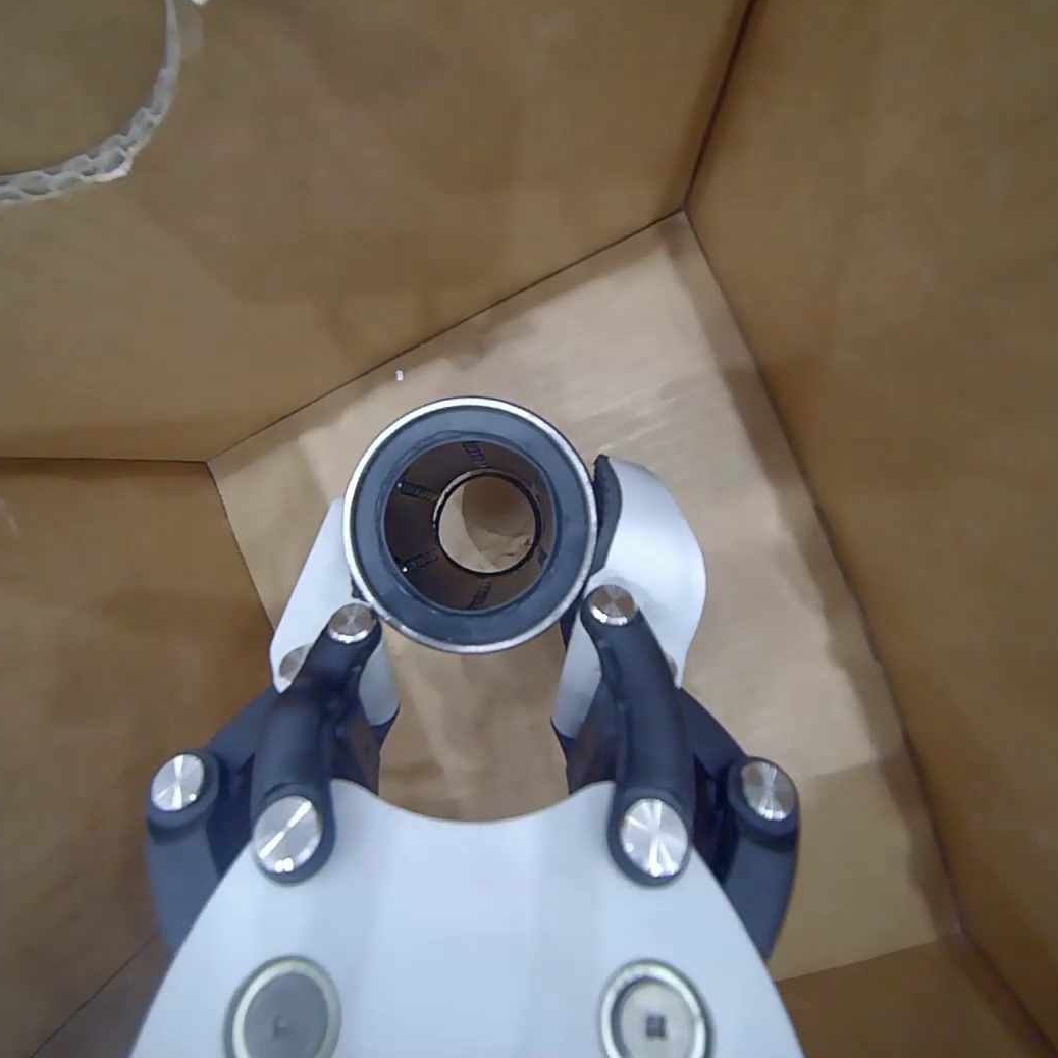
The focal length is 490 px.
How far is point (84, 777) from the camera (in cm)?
12.3
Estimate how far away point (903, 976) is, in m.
0.151
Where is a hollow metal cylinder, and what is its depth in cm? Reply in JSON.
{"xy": [471, 503], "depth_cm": 18.8}
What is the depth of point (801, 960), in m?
0.170
